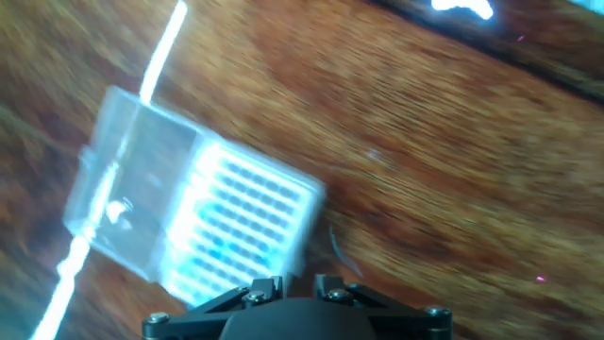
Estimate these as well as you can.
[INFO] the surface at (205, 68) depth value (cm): 34.5
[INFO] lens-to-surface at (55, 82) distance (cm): 35.2
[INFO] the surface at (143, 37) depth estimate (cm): 34.5
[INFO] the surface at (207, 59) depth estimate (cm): 34.4
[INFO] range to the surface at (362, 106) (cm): 34.1
